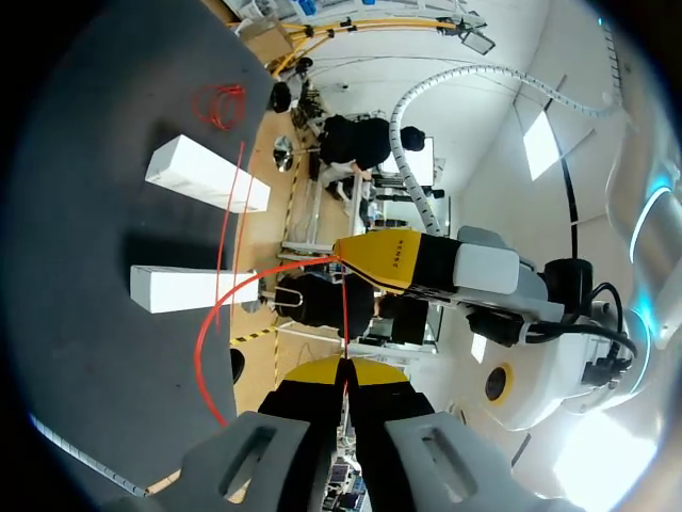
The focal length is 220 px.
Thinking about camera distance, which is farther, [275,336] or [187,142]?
[275,336]

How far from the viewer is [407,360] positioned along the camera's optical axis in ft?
14.411

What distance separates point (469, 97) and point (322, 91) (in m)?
1.933

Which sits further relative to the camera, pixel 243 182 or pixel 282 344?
pixel 282 344

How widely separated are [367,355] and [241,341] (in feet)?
11.633

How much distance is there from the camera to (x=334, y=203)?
3659 mm

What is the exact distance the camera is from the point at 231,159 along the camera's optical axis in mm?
493

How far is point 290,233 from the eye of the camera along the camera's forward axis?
2.349 metres

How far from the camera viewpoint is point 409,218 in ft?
18.036

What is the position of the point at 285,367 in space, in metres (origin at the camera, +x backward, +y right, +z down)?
(-2.373, -0.728, 1.256)

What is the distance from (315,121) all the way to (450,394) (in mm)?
5388

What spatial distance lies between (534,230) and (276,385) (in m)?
3.354

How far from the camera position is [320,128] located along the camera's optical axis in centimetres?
253.6

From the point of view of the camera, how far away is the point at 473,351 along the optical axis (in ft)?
10.701

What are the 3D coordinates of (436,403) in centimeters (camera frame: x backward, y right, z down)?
(-405.0, 203.1, 323.3)

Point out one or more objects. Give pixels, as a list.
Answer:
- red tape [201, 338]

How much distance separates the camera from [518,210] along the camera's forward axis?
86.44 inches

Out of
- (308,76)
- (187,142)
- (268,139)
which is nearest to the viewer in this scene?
(187,142)
